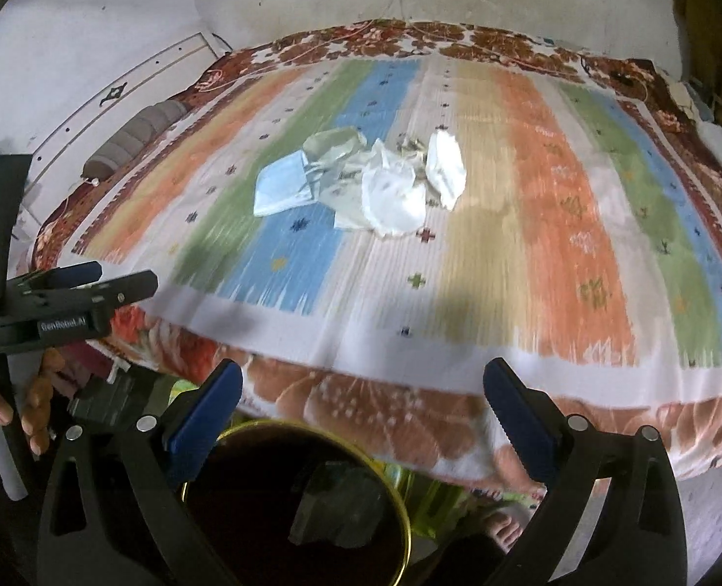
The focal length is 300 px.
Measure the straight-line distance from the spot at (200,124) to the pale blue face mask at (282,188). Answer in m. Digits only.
0.543
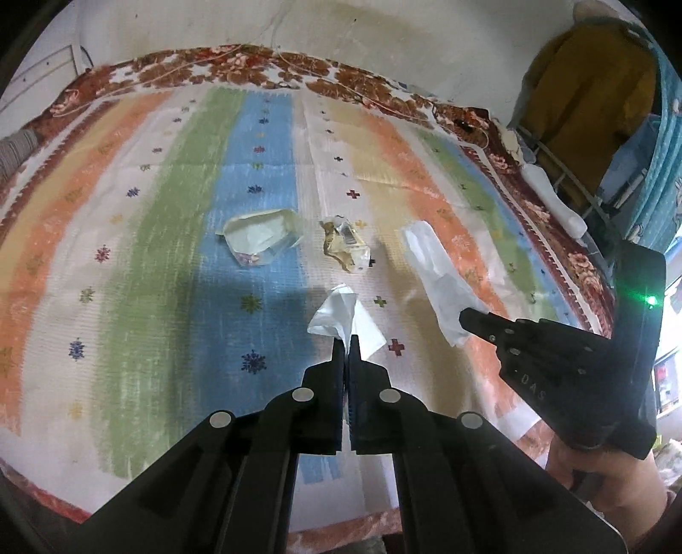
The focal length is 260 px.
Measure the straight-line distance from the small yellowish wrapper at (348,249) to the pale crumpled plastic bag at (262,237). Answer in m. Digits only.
0.097
